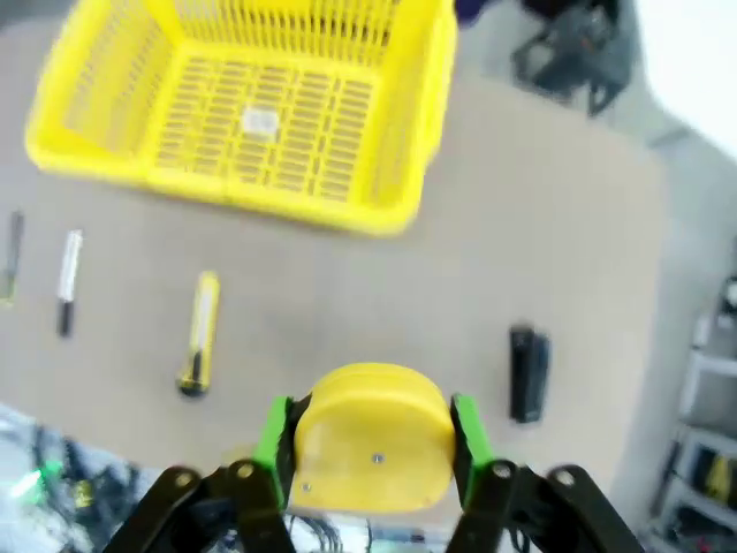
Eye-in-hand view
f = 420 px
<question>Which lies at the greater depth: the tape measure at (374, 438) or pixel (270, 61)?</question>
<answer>pixel (270, 61)</answer>
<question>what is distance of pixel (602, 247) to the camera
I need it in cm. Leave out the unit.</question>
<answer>52.0</answer>
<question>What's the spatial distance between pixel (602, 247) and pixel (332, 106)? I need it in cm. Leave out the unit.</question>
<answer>40.8</answer>
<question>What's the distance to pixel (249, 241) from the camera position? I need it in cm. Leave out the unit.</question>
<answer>47.1</answer>
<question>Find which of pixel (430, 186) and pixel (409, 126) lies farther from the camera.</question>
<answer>pixel (430, 186)</answer>
